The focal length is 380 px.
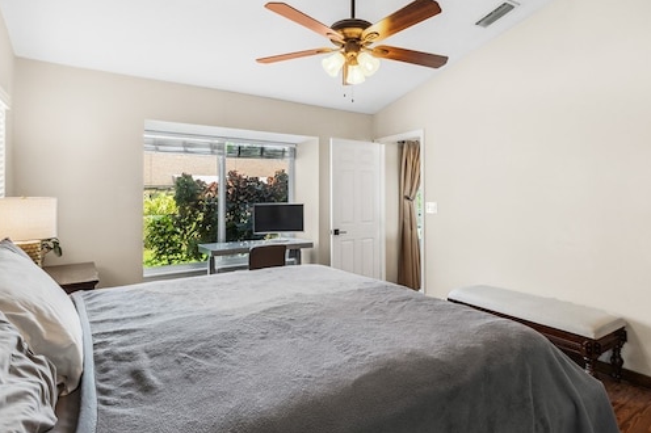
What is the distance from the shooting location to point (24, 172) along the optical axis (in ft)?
10.7

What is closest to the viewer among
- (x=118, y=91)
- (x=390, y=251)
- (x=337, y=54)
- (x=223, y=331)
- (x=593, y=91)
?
(x=223, y=331)

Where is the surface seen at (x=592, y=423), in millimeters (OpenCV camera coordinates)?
(1106, 853, 1540)

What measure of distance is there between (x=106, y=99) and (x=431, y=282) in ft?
12.7

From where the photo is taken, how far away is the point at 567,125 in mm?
3100

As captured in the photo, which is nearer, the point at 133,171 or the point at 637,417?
the point at 637,417

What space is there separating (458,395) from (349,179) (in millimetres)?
3765

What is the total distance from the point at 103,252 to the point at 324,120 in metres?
2.86

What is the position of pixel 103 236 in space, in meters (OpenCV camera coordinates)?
(-2.03, 0.18, 3.58)

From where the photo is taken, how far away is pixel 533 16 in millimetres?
3303

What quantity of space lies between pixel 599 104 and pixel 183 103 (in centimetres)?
381

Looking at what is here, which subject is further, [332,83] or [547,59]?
[332,83]

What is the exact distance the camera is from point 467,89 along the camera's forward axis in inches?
155

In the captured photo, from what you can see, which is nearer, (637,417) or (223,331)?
(223,331)

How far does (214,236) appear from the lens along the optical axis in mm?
4814

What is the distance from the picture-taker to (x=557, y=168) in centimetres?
318

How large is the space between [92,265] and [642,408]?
429 centimetres

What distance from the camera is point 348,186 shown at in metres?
4.84

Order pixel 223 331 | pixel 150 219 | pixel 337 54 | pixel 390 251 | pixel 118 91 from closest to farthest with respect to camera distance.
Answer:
pixel 223 331 → pixel 337 54 → pixel 118 91 → pixel 150 219 → pixel 390 251

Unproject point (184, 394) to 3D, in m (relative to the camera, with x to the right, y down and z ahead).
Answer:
(-0.40, 0.50, 1.11)

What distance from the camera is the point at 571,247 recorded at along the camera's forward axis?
3109 millimetres

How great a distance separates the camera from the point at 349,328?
160cm

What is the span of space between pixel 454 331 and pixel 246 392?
876mm
